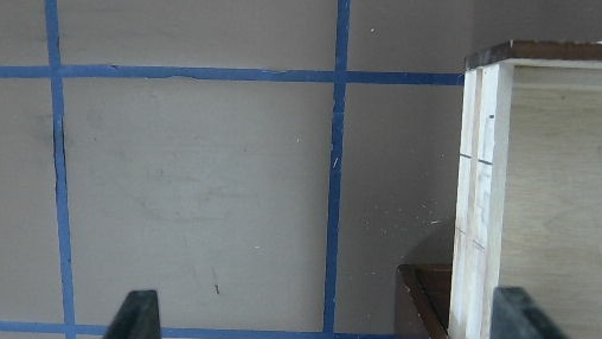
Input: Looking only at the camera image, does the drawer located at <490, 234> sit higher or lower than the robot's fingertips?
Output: higher
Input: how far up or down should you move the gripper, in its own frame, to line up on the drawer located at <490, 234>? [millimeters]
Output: down 34 millimeters
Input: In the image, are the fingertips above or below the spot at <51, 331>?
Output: above
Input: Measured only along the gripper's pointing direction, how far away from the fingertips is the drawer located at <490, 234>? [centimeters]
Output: ~15.0 centimeters
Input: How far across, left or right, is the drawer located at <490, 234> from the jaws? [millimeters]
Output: right 100 millimeters
